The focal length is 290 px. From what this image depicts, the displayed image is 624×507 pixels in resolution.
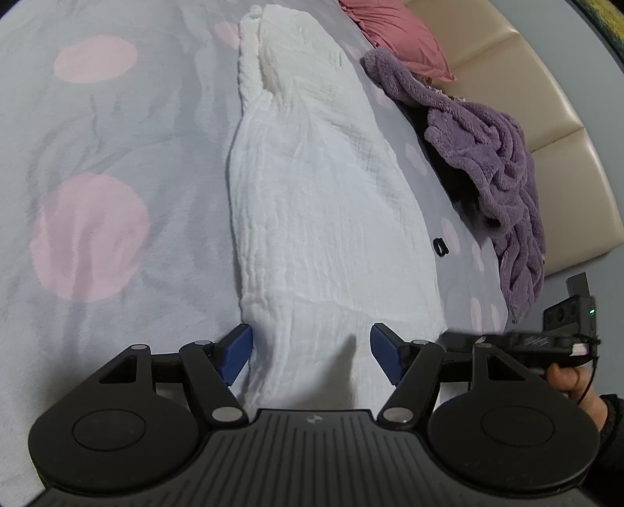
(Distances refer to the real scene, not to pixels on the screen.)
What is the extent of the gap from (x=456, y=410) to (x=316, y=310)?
0.125 metres

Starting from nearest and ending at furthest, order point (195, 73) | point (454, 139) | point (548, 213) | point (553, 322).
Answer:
point (195, 73) → point (553, 322) → point (454, 139) → point (548, 213)

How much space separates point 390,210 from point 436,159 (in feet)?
1.148

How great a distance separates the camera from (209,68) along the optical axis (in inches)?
8.43

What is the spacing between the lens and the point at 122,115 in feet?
0.483

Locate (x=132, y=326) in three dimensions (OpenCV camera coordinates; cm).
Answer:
(-9.2, 3.3, 12.4)

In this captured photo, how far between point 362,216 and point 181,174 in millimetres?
156

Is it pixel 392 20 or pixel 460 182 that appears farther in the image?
pixel 392 20

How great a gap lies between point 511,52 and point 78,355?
1436 millimetres

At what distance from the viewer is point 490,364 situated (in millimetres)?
79

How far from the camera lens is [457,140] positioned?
510 millimetres

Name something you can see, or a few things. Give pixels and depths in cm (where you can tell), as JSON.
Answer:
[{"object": "grey bedspread", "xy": [128, 148], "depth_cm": 14.7}, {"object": "pink pillow", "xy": [394, 36], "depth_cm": 71.2}, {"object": "small black ring", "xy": [440, 247]}, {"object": "white garment", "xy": [323, 202], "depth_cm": 22.6}, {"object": "purple fleece", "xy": [500, 187], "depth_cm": 53.9}]

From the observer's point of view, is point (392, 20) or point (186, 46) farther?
point (392, 20)

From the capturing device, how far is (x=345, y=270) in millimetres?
215

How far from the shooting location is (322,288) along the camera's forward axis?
0.628 ft

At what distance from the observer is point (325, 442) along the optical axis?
0.054 metres

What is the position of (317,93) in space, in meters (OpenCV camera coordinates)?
(0.003, -0.176, 0.272)

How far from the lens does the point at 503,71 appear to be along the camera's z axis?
802mm
